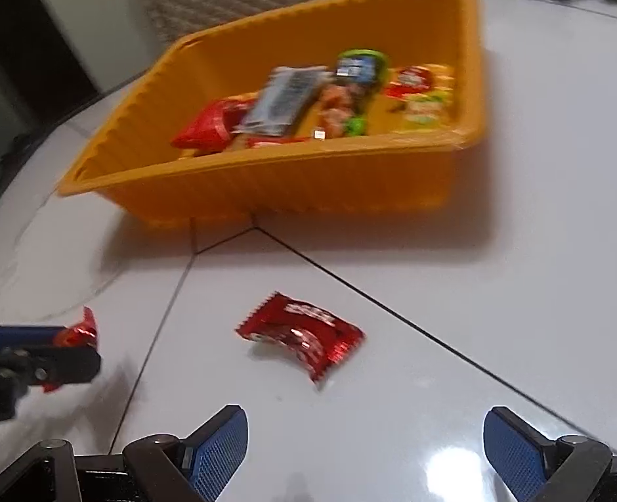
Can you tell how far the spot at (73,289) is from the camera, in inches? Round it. 14 in
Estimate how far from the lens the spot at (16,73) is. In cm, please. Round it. 261 cm
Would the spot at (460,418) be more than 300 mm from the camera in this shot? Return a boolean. False
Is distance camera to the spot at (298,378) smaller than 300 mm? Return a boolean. True
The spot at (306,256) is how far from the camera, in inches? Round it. 11 in
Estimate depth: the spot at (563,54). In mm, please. 337 mm
